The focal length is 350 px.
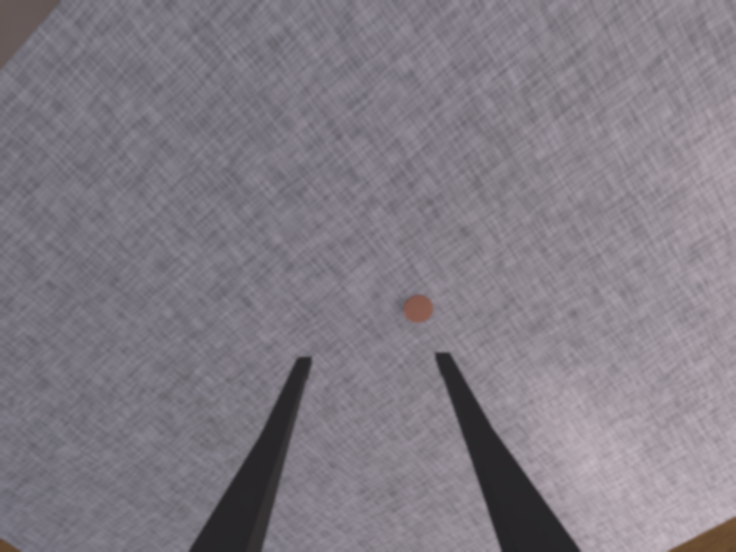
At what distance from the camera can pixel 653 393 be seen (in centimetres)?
31.5

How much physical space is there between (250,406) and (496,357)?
21.6 cm

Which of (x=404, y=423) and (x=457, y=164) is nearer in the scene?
(x=457, y=164)

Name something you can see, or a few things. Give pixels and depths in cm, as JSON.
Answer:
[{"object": "coin", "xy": [419, 308], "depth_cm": 28.3}]

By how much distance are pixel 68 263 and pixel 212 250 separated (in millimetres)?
109

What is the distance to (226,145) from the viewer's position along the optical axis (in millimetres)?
246

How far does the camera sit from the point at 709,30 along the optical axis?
23.1 cm

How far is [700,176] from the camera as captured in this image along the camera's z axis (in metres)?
0.26

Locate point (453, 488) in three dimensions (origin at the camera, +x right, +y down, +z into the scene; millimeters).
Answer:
(83, 205, 343)

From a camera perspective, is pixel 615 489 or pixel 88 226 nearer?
pixel 88 226

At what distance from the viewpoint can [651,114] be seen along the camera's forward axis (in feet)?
0.81

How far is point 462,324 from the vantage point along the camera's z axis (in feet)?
0.95

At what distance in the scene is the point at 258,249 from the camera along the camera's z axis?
0.879 feet

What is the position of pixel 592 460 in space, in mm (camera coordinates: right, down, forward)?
(214, 176, 337)

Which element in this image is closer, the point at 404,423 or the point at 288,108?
the point at 288,108

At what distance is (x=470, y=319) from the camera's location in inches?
11.40

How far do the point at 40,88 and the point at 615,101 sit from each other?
0.39m

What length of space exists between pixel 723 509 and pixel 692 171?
352 millimetres
